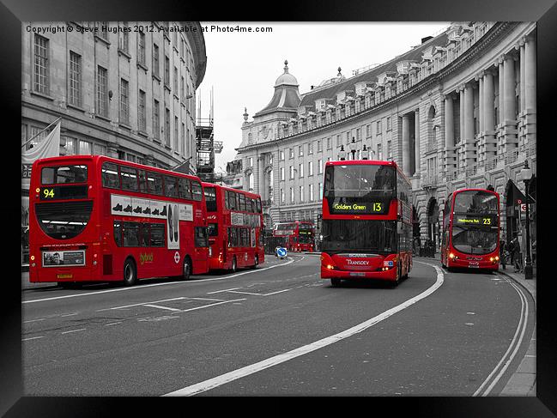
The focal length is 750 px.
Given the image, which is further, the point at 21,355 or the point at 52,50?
the point at 52,50

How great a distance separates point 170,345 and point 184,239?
56.4 feet

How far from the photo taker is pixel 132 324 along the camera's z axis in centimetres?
1278

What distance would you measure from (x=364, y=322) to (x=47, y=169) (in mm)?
11384

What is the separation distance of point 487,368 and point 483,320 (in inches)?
219

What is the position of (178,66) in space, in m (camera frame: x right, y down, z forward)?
(-6.52, -9.25, 48.57)

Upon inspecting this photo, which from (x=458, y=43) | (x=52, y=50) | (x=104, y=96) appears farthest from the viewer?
(x=458, y=43)

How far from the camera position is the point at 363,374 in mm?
7999

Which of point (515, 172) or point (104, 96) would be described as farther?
point (515, 172)

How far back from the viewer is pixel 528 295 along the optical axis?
67.4 ft

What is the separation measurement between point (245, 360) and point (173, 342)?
6.53ft

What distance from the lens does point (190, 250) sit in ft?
92.8

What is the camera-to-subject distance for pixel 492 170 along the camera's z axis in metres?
52.9

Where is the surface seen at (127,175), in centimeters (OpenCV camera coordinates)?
(-454, -101, 2247)

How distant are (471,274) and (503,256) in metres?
4.83

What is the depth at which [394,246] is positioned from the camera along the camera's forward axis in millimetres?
22889

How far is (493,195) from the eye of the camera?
3493 centimetres

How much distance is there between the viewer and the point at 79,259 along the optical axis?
68.8 feet

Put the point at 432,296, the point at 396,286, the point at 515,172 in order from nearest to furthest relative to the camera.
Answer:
the point at 432,296, the point at 396,286, the point at 515,172

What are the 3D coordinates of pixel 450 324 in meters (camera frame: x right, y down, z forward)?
(2.98, 2.01, 12.99)

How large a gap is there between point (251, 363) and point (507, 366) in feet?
9.69

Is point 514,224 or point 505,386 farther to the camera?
point 514,224

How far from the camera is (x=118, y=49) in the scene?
35911mm
